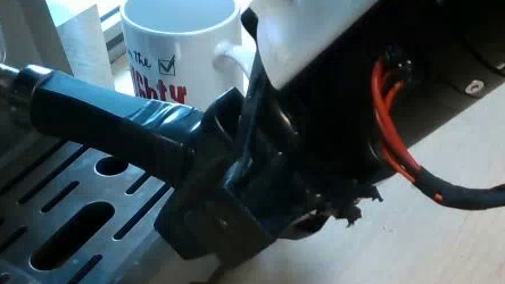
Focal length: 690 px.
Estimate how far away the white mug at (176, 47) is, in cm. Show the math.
Physical span ~ 7.9 cm
Endpoints: (128, 56), (242, 35)
Apparent span = sqrt((242 - 128)**2 + (56 - 35)**2) = 116 px
Distance from the camera = focal length * physical span / apparent span = 690 * 7.9 / 116 = 47.0 cm
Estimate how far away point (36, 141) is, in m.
0.422
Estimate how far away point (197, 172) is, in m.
0.255
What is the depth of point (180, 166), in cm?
26.0
